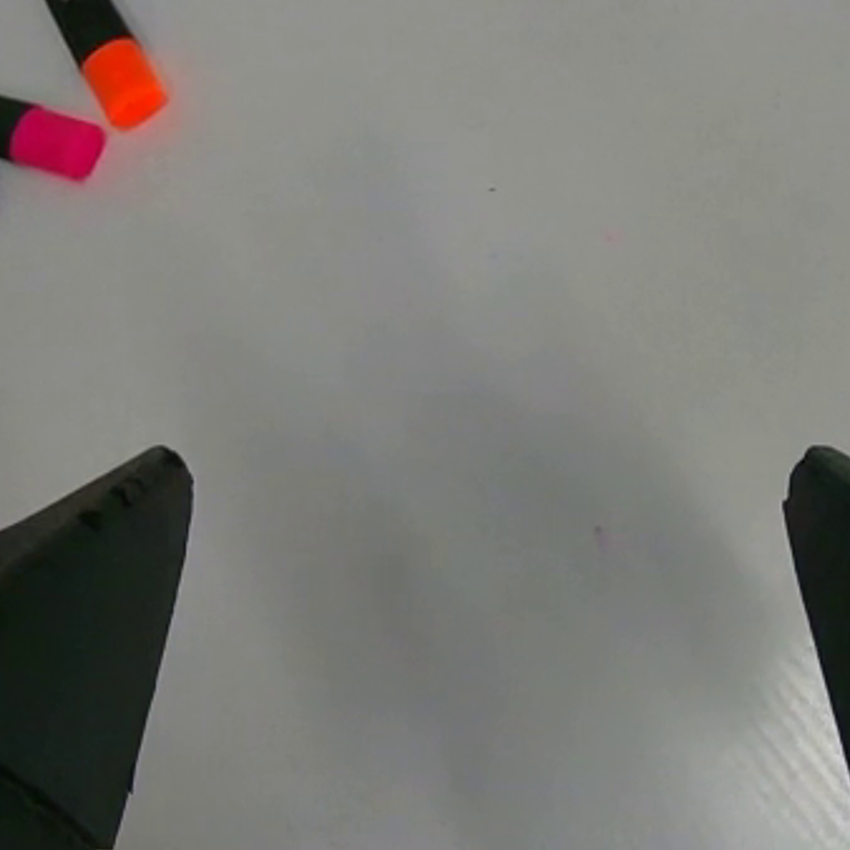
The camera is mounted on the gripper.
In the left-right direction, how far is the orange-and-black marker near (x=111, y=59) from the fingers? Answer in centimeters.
15.9 centimeters left
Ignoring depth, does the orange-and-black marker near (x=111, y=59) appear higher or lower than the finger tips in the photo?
higher
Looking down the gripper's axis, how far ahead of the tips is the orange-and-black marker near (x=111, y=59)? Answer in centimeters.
27.8 centimeters
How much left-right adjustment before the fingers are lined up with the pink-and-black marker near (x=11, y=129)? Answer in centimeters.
20.1 centimeters left
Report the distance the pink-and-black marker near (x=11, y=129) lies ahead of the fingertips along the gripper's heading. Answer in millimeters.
255 millimeters
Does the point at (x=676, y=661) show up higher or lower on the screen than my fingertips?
lower
